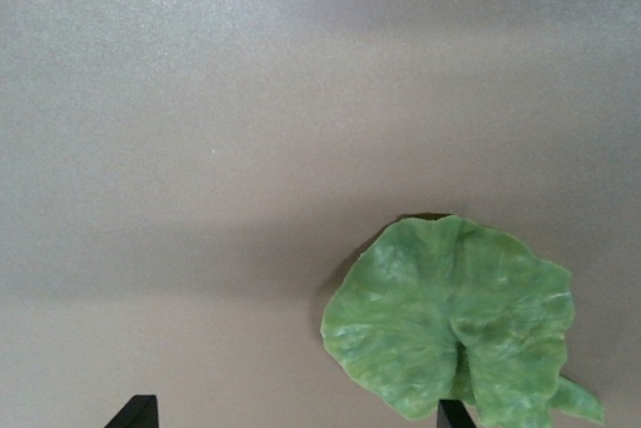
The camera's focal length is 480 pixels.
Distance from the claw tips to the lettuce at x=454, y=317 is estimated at 4 in.
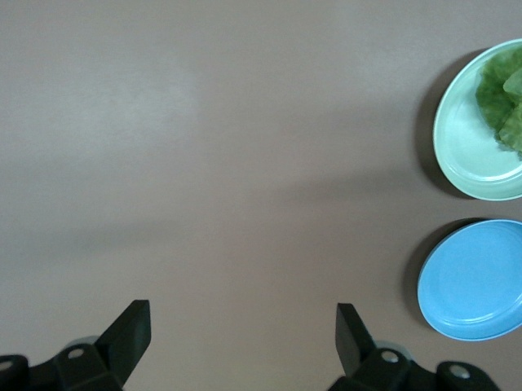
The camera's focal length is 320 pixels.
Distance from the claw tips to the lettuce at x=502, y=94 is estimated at 17 in.
